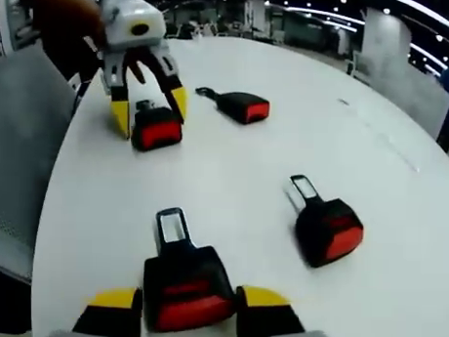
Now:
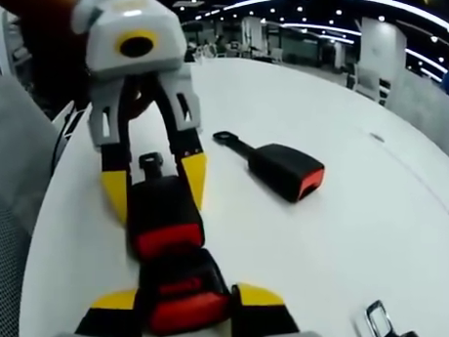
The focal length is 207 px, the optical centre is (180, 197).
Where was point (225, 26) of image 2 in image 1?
[228, 7]
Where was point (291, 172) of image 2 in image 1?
[240, 102]
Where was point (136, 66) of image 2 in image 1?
[138, 41]
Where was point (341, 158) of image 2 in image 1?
[298, 108]
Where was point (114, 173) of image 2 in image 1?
[120, 102]
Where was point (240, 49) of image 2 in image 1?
[241, 29]
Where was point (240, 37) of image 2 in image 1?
[242, 18]
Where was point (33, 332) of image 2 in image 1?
[54, 199]
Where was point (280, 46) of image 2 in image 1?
[283, 28]
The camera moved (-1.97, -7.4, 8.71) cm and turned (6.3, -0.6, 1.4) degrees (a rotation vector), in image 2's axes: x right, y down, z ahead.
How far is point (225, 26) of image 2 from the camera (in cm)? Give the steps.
Match in image 1: (228, 7)
Lens distortion: too large to triangulate
Depth ~ 404.0 cm
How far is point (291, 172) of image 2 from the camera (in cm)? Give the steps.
Match in image 1: (240, 102)
Lens distortion: too large to triangulate
Depth ~ 16.4 cm
